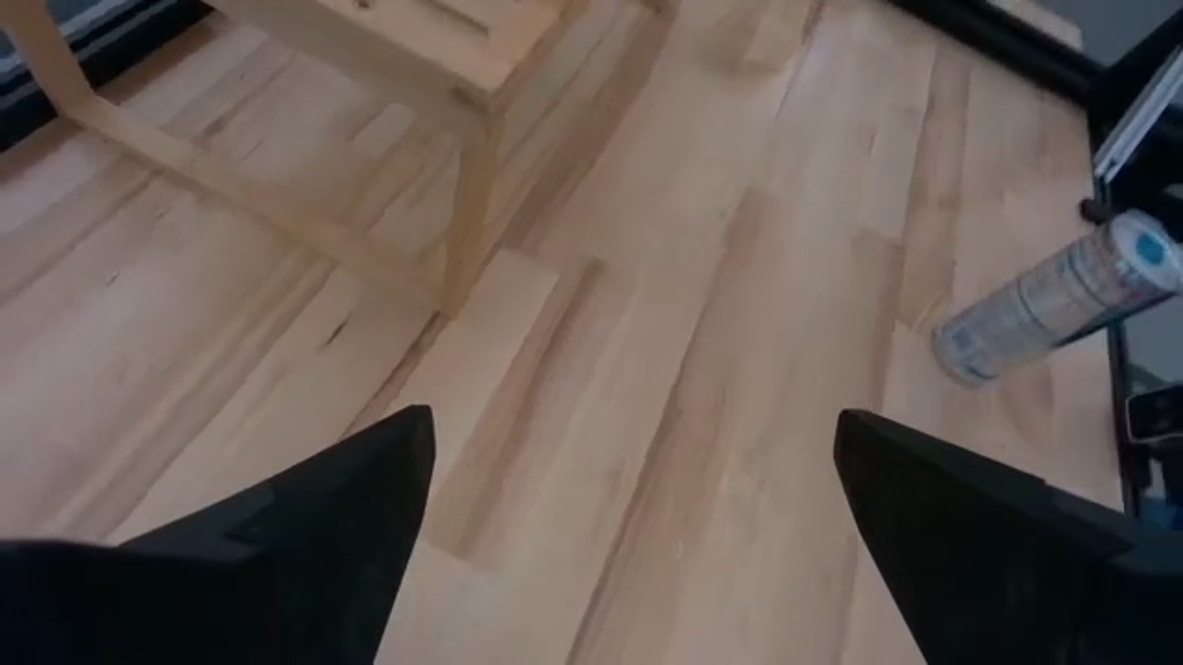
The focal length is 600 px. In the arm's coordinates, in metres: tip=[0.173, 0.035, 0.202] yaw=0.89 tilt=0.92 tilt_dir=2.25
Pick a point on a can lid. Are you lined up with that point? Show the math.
Can lid: at (1148, 248)
Spot straight below the gripper: (502, 602)
Error right in the picture ≈ 0.333 m
Error up in the picture ≈ 0.176 m
Picture right, in the arm's axes = (cos(yaw), sin(yaw)) = (cos(0.89), sin(0.89)) = (0.629, 0.777)
Picture up, in the arm's axes = (-sin(yaw), cos(yaw)) = (-0.777, 0.629)
Move = error right · picture right + error up · picture up = 0.333 · (0.629, 0.777) + 0.176 · (-0.777, 0.629) = (0.073, 0.369) m
Target = tip + move = (0.173, 0.035) + (0.073, 0.369) = (0.246, 0.404) m
Distance to move = √(0.073² + 0.369²) = 0.376 m
Lined up (within 0.02 m)? 0.376 ≥ 0.02, so no
